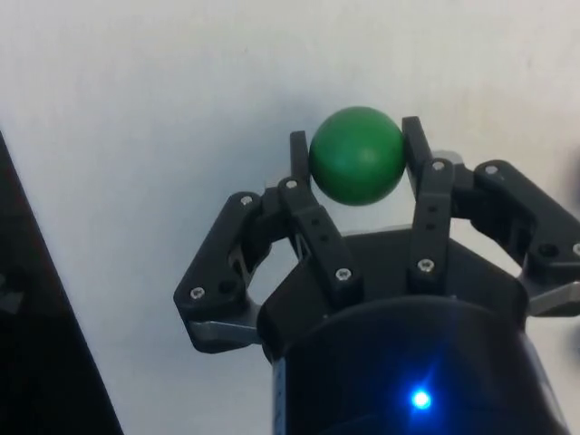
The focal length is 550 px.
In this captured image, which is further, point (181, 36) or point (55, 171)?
point (55, 171)

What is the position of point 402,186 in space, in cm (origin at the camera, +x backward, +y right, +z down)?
(-35.7, 7.2, -2.7)

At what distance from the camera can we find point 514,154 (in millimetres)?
338

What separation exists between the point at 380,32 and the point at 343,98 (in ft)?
0.139

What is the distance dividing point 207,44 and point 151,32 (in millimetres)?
32

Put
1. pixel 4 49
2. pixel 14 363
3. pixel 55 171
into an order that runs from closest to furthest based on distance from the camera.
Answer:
pixel 4 49 < pixel 55 171 < pixel 14 363

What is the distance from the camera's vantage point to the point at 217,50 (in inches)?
12.64

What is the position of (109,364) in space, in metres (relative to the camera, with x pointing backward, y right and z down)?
(-0.476, -0.157, 0.118)

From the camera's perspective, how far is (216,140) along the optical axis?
0.352 meters

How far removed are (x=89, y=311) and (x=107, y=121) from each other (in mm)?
169

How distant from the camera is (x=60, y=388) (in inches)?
61.84

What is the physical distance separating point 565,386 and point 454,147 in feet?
0.766

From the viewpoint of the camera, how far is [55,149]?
0.368 metres

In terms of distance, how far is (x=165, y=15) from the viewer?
0.314 metres

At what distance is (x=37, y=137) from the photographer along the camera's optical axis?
0.364 m

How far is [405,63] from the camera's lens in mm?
315

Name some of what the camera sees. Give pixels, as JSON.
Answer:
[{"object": "green ball", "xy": [357, 155]}]
